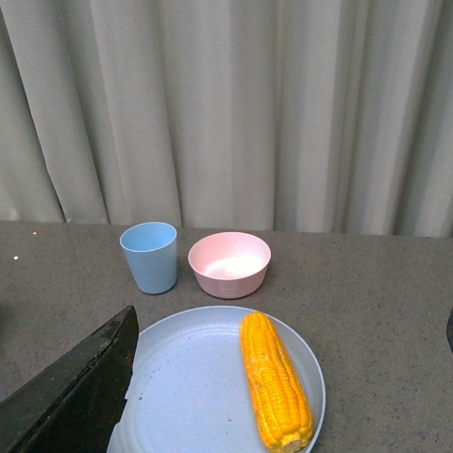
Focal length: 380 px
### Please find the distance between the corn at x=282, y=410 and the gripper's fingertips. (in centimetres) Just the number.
26.7

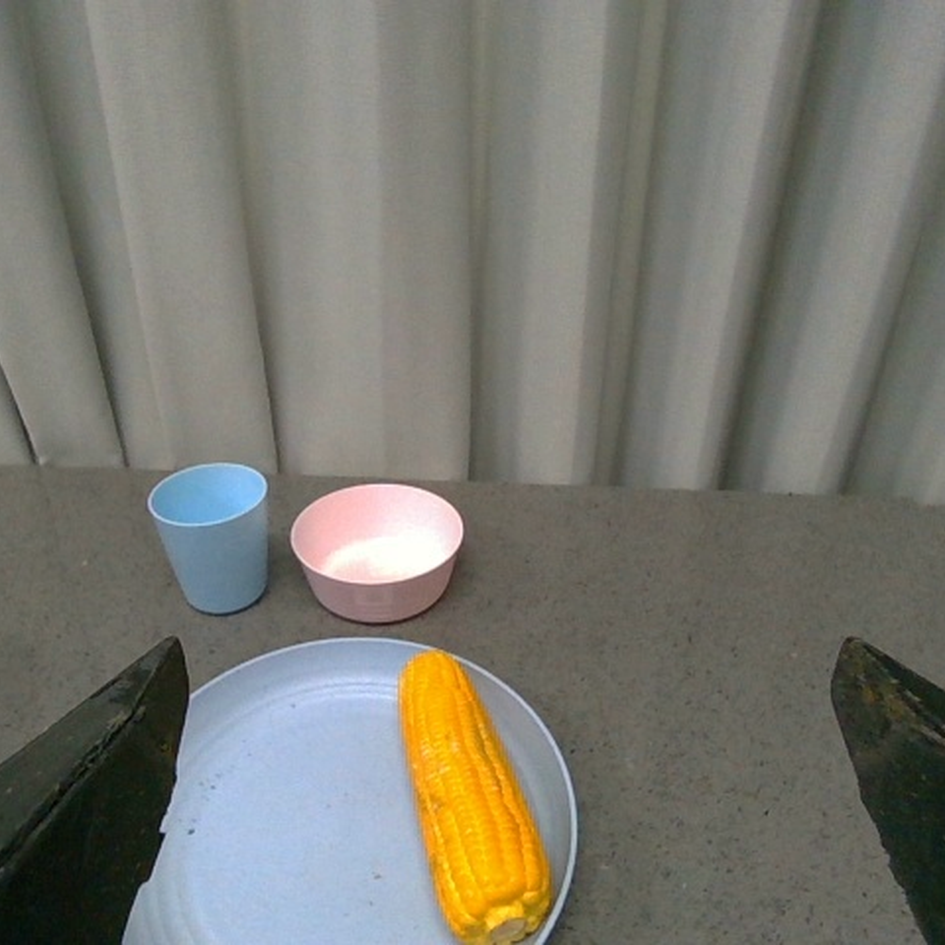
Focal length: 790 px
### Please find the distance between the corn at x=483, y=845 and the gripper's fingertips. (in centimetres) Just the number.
26.7

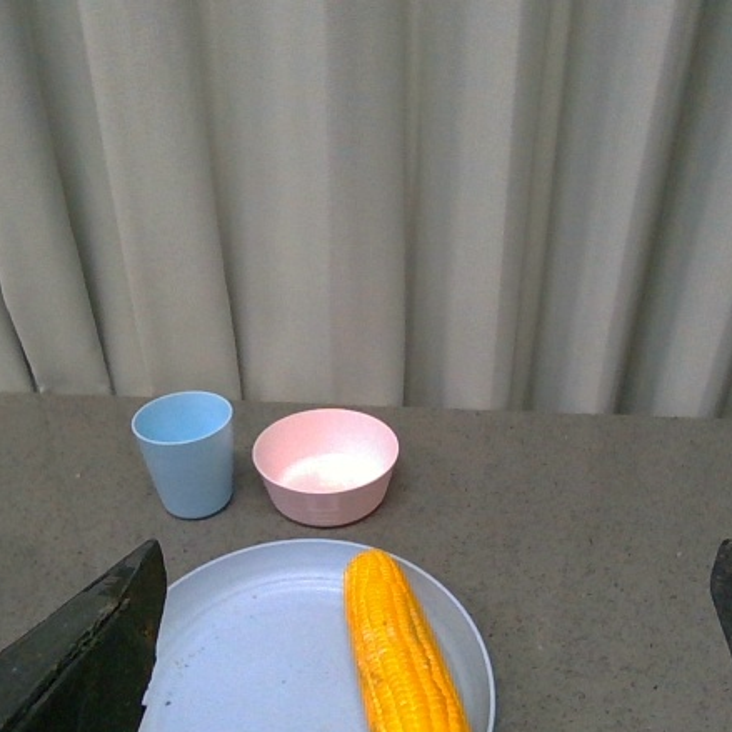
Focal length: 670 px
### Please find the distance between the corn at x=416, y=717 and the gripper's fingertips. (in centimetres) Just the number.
26.9

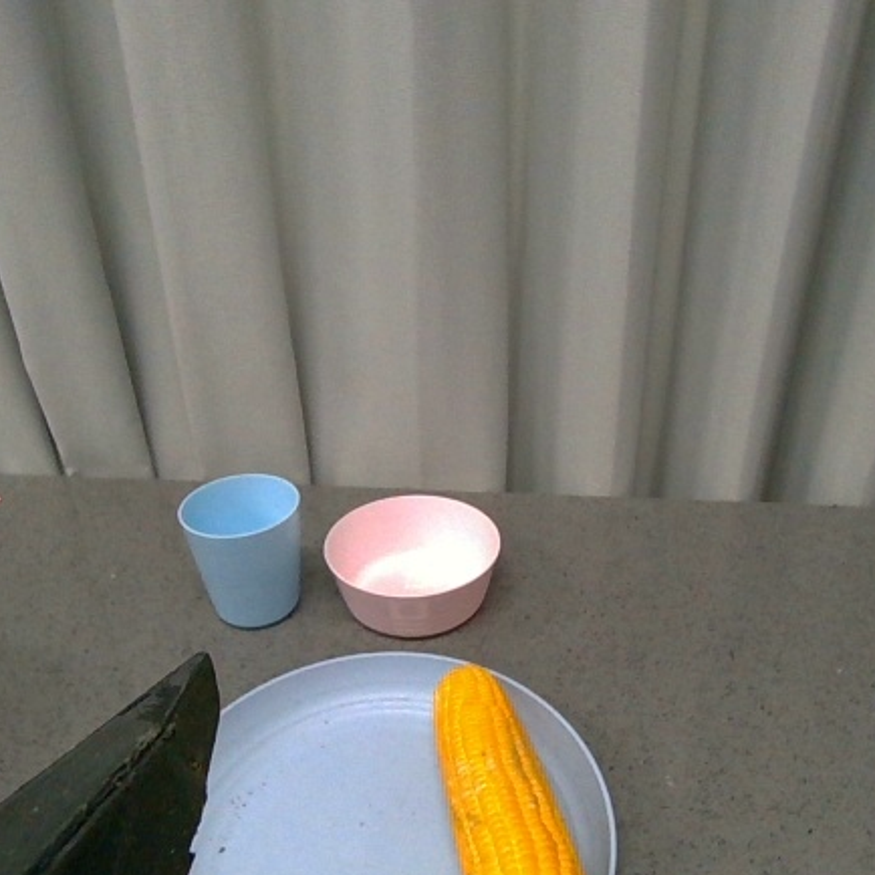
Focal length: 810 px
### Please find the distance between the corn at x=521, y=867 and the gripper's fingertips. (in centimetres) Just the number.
26.9

